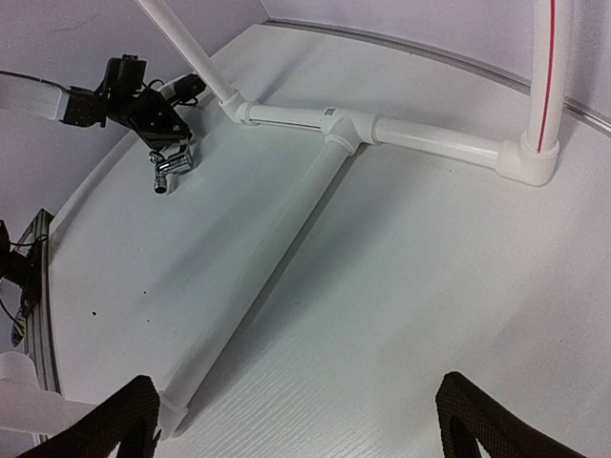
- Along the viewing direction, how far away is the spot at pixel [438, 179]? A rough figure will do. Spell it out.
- Two hundred eighty-two millimetres
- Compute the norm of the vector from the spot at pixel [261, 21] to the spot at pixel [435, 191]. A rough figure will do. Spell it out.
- Seven hundred millimetres
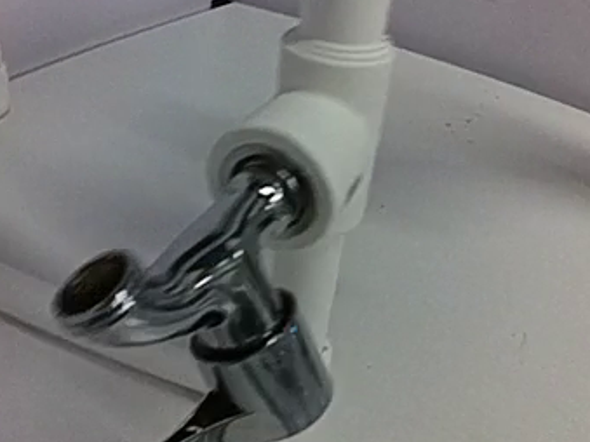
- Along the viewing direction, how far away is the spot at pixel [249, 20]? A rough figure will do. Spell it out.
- Seven hundred fifty-three millimetres
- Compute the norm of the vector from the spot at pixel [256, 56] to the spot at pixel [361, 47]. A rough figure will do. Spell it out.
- Five hundred nine millimetres
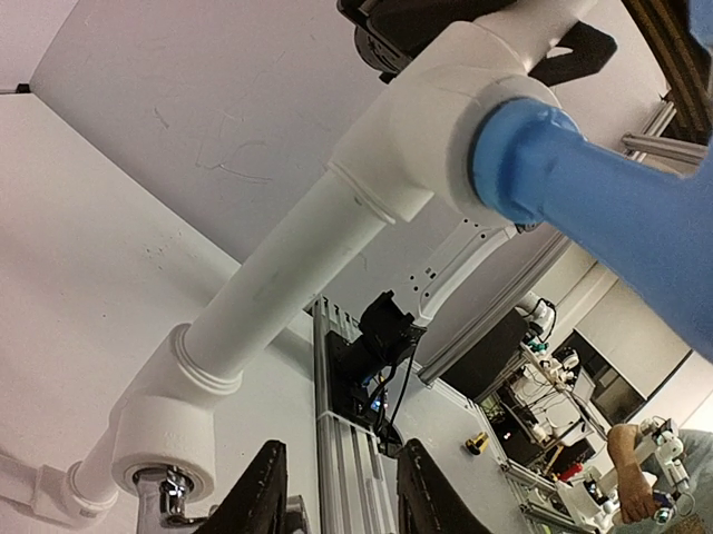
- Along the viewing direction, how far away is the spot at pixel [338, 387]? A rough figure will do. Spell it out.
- Five hundred twenty-two millimetres
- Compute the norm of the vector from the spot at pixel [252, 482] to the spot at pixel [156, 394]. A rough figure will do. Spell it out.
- Sixty-five millimetres
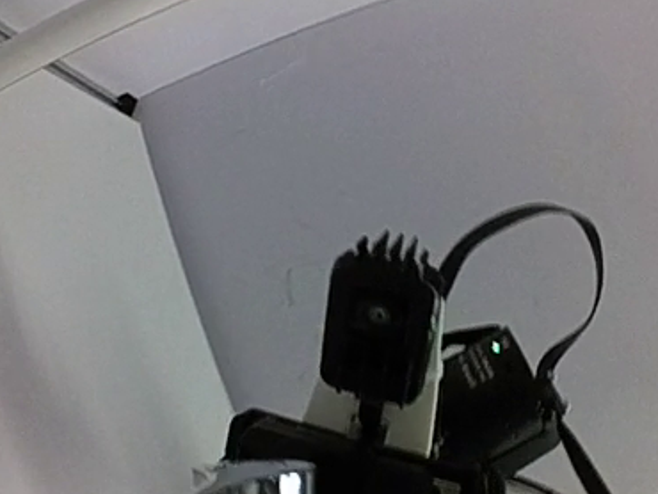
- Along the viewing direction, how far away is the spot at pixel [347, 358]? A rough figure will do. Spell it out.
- One hundred ninety-five millimetres
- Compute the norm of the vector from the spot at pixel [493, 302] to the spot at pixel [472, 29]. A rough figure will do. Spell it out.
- Three hundred forty-two millimetres
